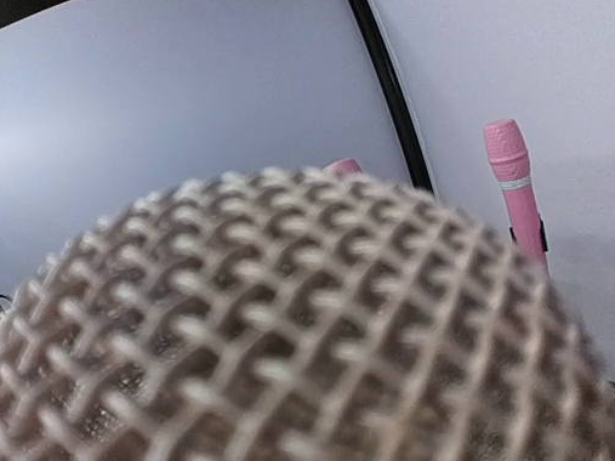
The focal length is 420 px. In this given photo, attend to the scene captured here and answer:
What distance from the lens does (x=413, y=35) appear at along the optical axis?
29.43 inches

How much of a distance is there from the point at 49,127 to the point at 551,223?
0.88 meters

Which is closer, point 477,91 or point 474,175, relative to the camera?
point 477,91

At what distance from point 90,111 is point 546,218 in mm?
807

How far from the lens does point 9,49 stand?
1.964 feet

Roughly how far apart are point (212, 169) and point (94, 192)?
22.3cm

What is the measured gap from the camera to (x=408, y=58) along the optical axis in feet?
2.58

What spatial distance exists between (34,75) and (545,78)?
85.8cm

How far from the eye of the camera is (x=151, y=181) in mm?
710

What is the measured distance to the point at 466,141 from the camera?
0.73 metres

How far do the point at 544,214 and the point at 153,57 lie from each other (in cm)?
73.9

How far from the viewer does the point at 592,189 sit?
0.50 meters

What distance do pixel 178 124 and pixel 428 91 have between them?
48.5 cm

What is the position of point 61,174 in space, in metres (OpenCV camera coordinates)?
(-0.438, -0.107, 0.651)

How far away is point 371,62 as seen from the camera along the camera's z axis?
85.7 centimetres

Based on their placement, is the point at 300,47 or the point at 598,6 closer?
the point at 598,6

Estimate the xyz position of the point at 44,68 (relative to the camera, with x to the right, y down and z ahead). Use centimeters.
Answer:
(-48.4, -31.0, 62.8)

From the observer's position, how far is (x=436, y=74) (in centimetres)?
73.5

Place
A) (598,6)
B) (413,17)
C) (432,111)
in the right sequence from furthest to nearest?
(432,111), (413,17), (598,6)

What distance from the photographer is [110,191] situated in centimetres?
68.4

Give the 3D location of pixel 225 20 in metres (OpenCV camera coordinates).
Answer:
(-0.159, -0.419, 0.744)

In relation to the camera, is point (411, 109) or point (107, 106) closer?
point (107, 106)

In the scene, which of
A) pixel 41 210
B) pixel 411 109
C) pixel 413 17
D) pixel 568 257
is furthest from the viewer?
pixel 411 109
